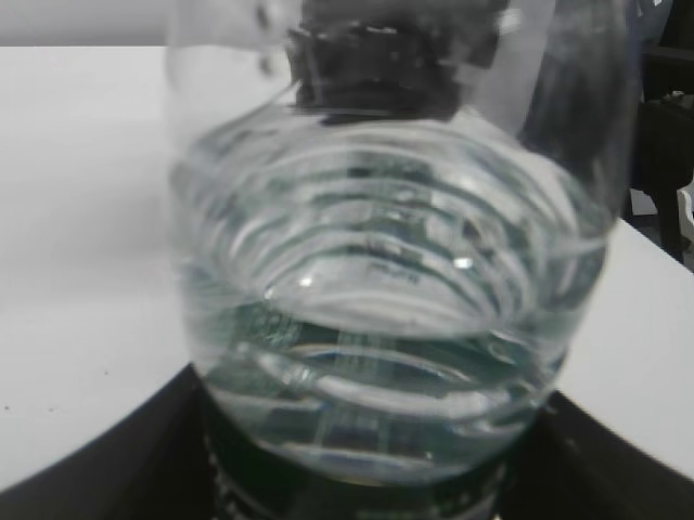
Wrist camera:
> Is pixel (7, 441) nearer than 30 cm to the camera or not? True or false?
true
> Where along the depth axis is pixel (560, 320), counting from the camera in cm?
Depth: 21.2 cm.
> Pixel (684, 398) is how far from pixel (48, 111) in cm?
That's roughly 36.4 cm.
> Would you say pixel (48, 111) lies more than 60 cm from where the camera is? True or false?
false
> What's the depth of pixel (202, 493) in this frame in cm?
I'd say 9.6 cm.
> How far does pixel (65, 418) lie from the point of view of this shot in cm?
Its depth is about 15.4 cm.
